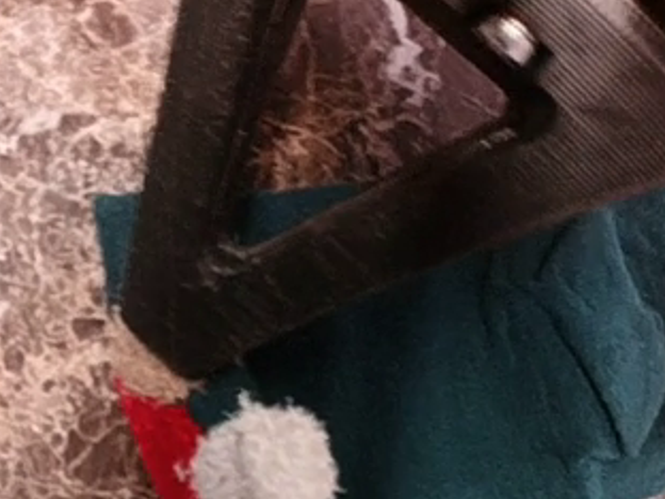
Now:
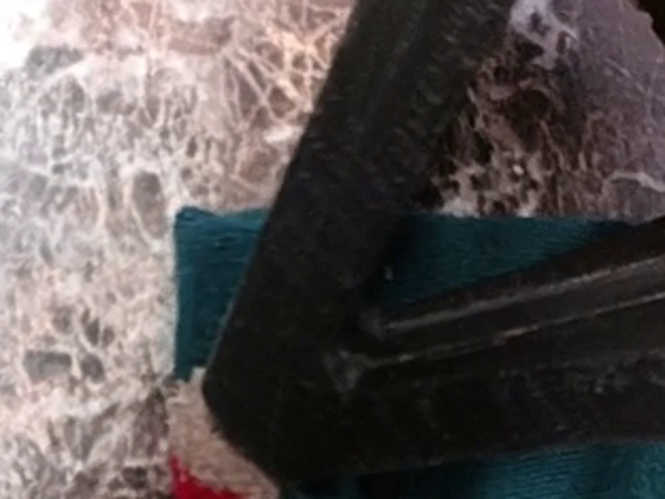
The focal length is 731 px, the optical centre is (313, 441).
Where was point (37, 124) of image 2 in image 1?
[70, 167]
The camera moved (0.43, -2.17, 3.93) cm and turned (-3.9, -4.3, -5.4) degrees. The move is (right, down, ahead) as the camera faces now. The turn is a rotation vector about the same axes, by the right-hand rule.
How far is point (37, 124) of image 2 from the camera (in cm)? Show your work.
Same point in image 1: (70, 167)
Lens distortion: too large to triangulate
Depth by eye: about 7.8 cm
